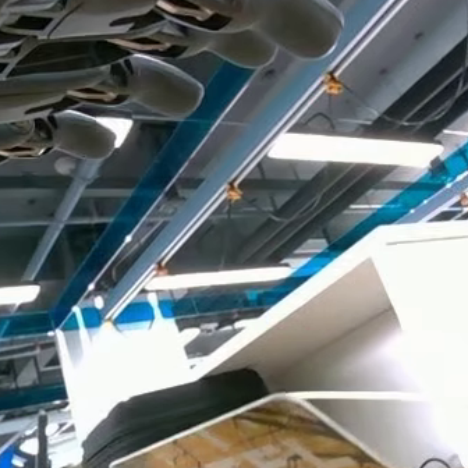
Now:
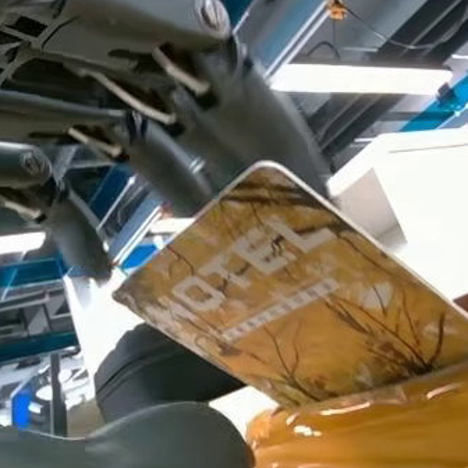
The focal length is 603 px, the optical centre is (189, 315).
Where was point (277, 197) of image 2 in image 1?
[297, 425]
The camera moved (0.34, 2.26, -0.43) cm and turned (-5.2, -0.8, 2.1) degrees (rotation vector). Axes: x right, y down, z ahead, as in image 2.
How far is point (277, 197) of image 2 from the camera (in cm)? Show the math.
In image 1: (297, 425)
Lens distortion: small
Corrected for the turn = (297, 425) rotated by (5.2, 0.8, -2.1) degrees = (307, 365)
Shift in y = 365 - 197 = 168 px
Pixels from centre = 365 - 315 = 50 px
Depth = (focal length * move down - pixels from centre * move ahead) / shift = (603 * 2.26 - 50 * (-0.43)) / 168 = (1362.78 - (-21.5)) / 168 = 1384.28 / 168 = 8.2 cm
